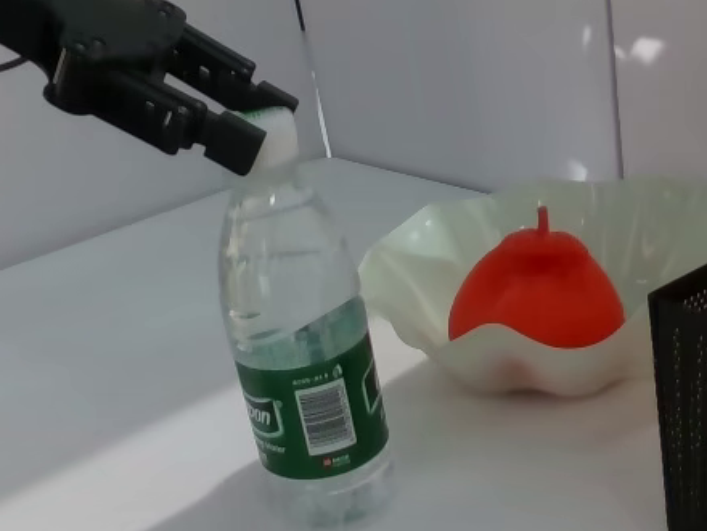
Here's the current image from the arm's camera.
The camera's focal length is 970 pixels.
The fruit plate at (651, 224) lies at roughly 59 cm from the camera.
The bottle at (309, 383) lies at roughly 39 cm from the camera.
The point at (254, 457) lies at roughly 49 cm from the camera.
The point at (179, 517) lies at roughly 46 cm from the camera.
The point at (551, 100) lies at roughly 71 cm from the camera.
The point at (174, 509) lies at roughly 46 cm from the camera.
